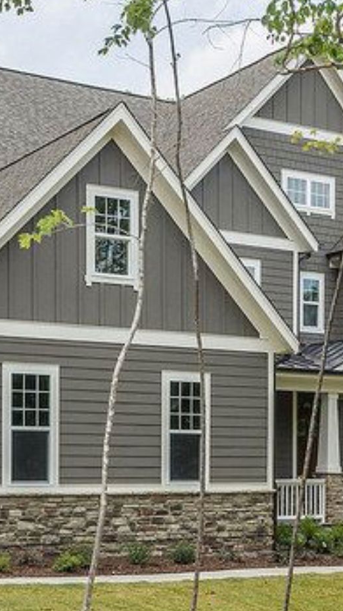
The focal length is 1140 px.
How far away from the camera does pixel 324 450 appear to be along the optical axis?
69.1ft

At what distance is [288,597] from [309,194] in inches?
625

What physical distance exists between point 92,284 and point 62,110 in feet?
24.8

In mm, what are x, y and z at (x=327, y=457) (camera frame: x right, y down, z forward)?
(2861, 2778, 20949)

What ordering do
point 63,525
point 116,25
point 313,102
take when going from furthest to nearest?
1. point 313,102
2. point 63,525
3. point 116,25

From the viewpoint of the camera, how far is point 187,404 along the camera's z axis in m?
17.8

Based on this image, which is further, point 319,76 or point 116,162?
point 319,76

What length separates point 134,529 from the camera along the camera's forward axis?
55.5 feet

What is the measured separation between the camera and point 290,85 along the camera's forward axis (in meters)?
24.6

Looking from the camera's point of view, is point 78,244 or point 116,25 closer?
point 116,25

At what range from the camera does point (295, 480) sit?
2182cm

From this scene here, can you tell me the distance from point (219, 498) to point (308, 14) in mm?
10017

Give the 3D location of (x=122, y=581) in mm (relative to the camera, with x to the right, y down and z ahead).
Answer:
(-625, 3512, 14521)

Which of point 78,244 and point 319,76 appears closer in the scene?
point 78,244

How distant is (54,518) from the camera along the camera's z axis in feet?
53.2

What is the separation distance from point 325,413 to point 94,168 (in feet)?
24.6

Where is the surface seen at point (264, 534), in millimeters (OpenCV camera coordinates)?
(1477, 3638, 18115)

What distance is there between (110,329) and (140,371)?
2.66 ft

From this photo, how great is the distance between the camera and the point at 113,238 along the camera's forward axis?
17125 millimetres

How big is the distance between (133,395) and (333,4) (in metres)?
9.05

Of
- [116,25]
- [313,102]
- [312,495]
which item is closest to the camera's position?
[116,25]

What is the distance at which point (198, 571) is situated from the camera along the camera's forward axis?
9293mm

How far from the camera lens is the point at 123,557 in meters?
16.6
